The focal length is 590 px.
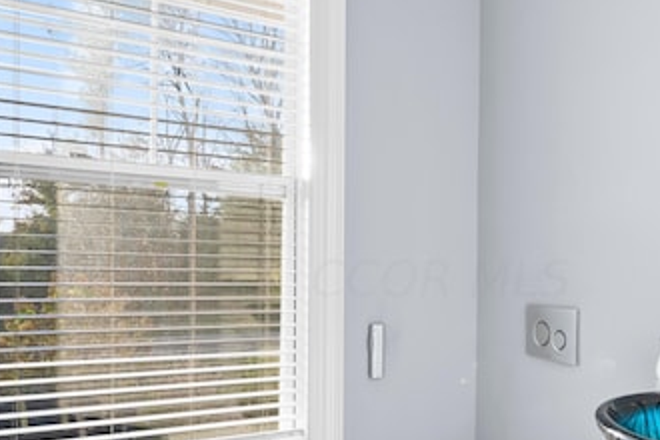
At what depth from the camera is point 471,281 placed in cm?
198

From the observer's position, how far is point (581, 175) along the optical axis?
4.95ft

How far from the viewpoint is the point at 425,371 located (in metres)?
1.91

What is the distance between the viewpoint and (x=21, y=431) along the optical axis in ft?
5.20

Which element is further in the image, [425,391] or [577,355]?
[425,391]

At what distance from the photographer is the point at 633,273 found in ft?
4.31

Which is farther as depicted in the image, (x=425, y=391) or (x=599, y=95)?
(x=425, y=391)

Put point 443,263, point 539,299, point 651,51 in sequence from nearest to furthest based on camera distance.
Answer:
point 651,51, point 539,299, point 443,263

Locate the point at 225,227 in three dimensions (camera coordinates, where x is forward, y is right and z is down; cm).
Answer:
(182, -29, 3)

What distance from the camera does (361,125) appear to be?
1.91 metres

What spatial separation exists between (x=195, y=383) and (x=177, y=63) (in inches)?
35.4

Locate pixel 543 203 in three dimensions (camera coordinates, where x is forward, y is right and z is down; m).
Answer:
(1.65, 0.62, -0.05)

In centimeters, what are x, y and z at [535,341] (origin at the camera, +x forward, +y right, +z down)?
(164, 61, 36)

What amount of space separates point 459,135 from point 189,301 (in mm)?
1007

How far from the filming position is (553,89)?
1.64 meters

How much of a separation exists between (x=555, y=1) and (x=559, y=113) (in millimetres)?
321

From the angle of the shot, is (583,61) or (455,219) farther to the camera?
(455,219)

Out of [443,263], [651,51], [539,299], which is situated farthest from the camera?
[443,263]

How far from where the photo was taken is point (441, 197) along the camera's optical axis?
6.45 ft

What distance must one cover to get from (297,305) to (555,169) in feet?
2.85

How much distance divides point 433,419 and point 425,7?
1368 millimetres

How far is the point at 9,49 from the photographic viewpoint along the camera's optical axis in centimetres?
167

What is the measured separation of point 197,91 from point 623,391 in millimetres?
1416
